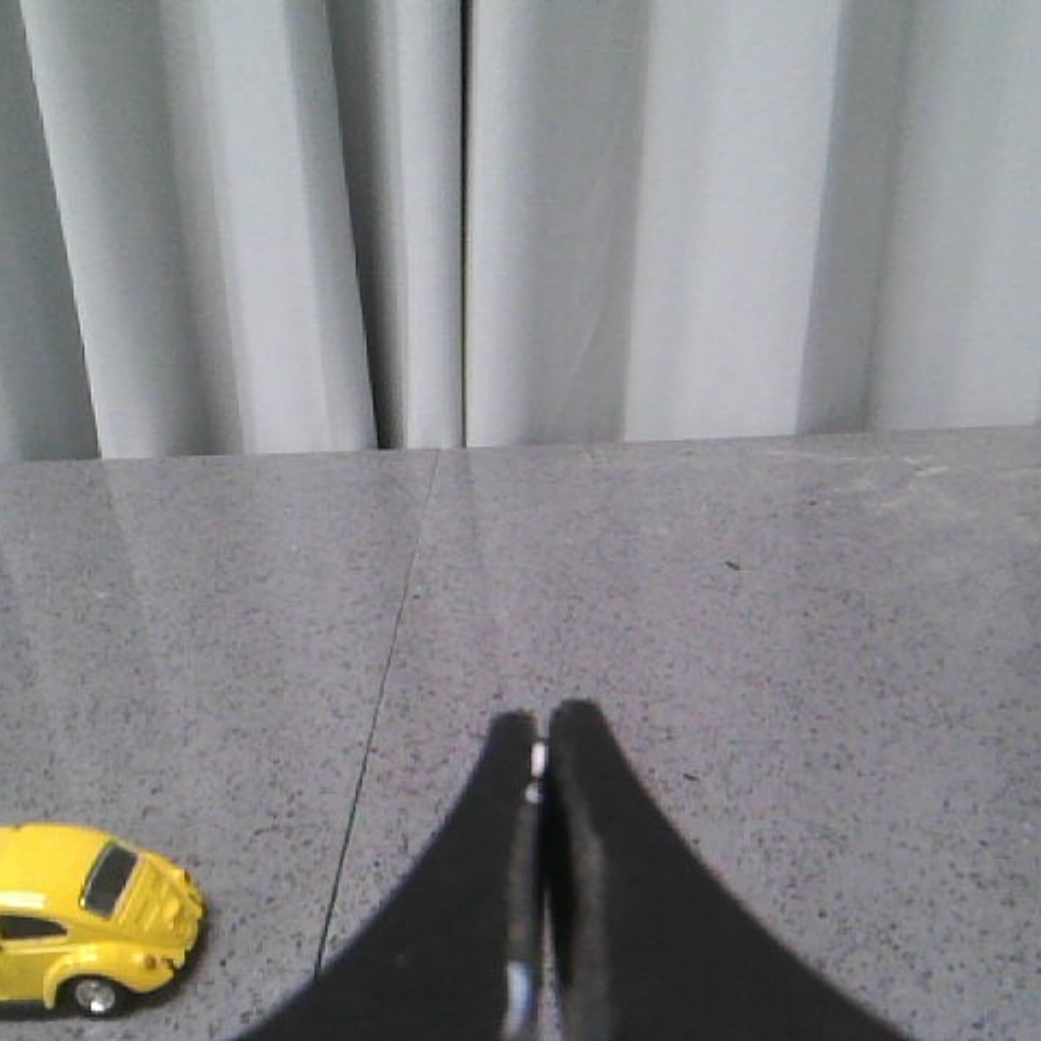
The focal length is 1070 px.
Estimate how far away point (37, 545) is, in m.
0.609
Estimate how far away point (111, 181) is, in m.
0.674
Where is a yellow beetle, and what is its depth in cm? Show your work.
Pixel: (46, 911)
Endpoints: (22, 825), (28, 1000)
Apparent size = sqrt((28 - 22)**2 + (1000 - 825)**2) = 175 px
Real size ~ 4.9 cm
Distance = focal length * real size / apparent size = 1070 * 4.9 / 175 = 30.0 cm
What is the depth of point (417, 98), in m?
0.632
